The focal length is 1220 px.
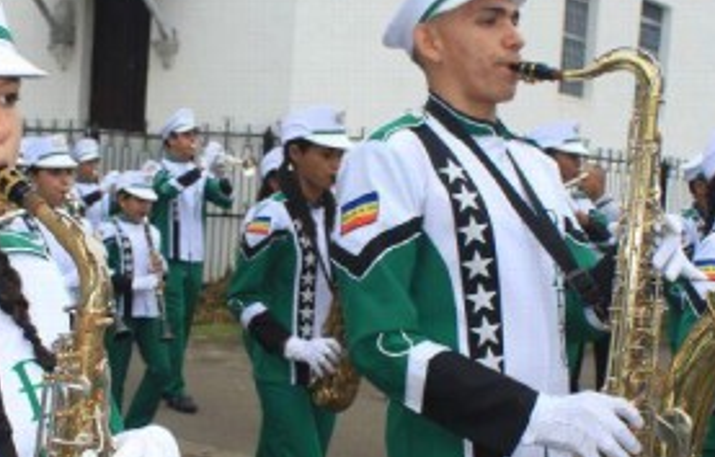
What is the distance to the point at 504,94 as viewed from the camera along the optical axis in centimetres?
333

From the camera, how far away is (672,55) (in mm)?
23636

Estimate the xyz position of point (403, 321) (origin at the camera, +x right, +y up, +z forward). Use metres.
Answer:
(0.11, -0.23, 3.01)

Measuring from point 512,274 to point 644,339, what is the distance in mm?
572

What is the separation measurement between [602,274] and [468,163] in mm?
571

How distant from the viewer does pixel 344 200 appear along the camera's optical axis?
323 cm

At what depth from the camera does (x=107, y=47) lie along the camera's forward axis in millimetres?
17497

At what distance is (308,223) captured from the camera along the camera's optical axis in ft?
20.4

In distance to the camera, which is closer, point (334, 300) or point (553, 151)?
point (334, 300)

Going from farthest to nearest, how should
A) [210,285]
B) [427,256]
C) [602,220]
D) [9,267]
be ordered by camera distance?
[210,285], [602,220], [427,256], [9,267]

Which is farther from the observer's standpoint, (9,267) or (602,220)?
(602,220)

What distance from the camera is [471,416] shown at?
2.87m

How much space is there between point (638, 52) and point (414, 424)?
142 centimetres

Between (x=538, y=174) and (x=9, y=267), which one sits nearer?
(x=9, y=267)

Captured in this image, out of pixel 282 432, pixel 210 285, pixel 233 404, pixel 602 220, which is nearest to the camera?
pixel 282 432

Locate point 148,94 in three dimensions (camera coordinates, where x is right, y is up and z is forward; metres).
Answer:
(-2.87, 1.83, 16.74)

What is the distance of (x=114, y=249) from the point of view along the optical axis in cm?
956

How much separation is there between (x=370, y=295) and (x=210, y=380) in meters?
9.22

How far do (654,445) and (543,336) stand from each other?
577 millimetres

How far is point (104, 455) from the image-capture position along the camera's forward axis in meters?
2.03

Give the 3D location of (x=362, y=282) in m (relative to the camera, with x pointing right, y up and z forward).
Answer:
(0.01, -0.14, 3.07)

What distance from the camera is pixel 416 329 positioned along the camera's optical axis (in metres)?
3.04

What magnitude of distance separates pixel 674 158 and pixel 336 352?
769 inches
